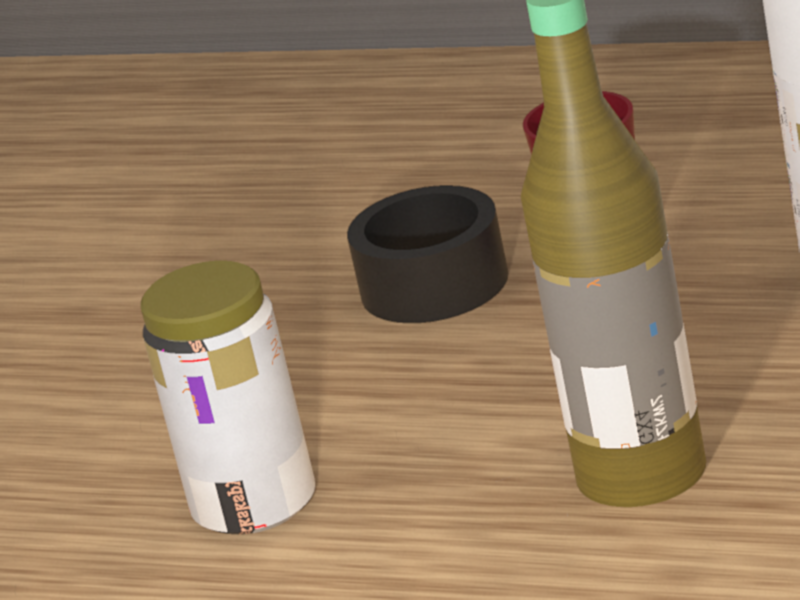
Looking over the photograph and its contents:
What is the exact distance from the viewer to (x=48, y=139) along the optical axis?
2.277 metres

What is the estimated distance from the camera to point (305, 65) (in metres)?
2.305

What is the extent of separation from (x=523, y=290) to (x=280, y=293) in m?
0.171

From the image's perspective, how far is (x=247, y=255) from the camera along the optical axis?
2.041 meters

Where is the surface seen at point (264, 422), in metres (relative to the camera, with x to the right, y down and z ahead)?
(-0.077, 0.070, 1.695)

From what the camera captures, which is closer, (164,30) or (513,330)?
(513,330)

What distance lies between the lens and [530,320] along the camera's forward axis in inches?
74.25

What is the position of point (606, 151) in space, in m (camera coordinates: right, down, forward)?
(0.110, -0.079, 1.587)

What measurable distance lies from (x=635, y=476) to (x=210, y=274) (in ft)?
0.882

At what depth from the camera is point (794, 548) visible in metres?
1.611

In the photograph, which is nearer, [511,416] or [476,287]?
[511,416]

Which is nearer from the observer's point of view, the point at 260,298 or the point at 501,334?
the point at 260,298

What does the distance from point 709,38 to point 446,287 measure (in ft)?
1.330

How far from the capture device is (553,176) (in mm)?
1592

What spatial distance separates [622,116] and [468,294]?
5.95 inches

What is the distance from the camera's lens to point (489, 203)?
1933 mm

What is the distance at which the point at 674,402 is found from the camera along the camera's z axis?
165.4 cm
